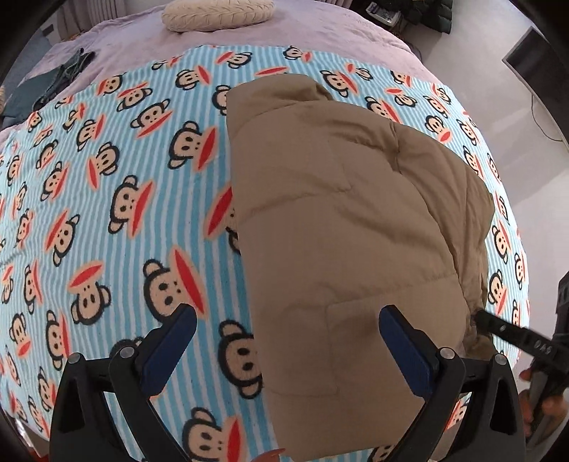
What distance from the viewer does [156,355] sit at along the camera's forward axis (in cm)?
6.1

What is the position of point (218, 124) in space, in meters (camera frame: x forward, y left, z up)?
(0.283, 0.102, 0.177)

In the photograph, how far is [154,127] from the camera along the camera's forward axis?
265mm

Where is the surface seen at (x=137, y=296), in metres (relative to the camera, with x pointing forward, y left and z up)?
(0.199, 0.166, -0.059)

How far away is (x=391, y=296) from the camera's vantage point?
13.0 cm

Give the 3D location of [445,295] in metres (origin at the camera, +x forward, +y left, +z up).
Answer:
(0.136, -0.124, -0.041)

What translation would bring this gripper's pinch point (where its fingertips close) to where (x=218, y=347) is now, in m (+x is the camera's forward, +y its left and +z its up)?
(0.066, 0.068, -0.070)

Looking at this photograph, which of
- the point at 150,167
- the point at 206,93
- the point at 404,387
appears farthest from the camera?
the point at 206,93

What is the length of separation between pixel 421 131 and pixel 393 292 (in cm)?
38.6

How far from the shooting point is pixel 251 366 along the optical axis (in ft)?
0.65

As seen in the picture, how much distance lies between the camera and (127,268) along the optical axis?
0.673ft

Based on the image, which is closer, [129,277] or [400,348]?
[400,348]

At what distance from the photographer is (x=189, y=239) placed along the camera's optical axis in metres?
0.23

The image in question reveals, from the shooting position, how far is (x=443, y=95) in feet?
1.34

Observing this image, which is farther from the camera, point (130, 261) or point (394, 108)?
point (394, 108)

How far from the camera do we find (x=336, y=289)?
12.8 cm

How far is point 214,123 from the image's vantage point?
282 millimetres

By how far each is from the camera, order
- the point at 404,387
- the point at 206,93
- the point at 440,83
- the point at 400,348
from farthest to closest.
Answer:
the point at 440,83 → the point at 206,93 → the point at 404,387 → the point at 400,348

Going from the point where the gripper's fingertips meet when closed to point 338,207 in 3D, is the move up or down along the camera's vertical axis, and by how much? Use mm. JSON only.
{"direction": "up", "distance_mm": 58}

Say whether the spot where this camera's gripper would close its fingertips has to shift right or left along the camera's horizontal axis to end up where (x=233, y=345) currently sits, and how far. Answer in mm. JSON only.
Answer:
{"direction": "left", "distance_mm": 53}

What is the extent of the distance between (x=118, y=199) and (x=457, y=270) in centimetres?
38.7

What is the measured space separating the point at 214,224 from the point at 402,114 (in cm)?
41.2

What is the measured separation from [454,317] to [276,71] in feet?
1.53

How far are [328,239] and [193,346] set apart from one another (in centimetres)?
17.0

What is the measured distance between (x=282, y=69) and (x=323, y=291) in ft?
1.39

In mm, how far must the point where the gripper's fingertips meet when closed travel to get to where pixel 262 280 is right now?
24
